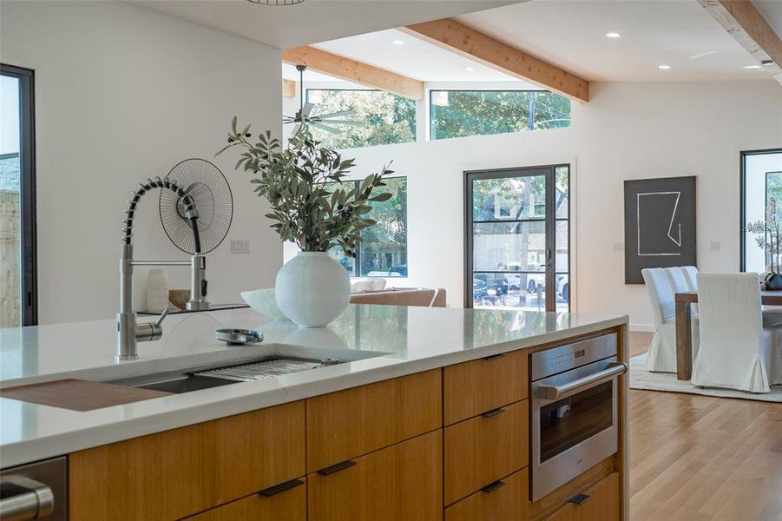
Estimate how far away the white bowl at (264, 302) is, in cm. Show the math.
Endpoints: (240, 293), (288, 320)
Actual size ≈ 17.2 cm
Size in the image = √((288 - 240)² + (320 - 293)²) = 55 px
Focal length ≈ 740 px
Distance from the camera = focal length · actual size / size in the image = 740 · 17.2 / 55 = 231.4 cm
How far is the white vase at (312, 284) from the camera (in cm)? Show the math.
Endpoints: (274, 289), (350, 289)
Actual size ≈ 21.8 cm
Size in the image = 350 - 274 = 76 px
Distance from the camera = focal length · actual size / size in the image = 740 · 21.8 / 76 = 212.3 cm
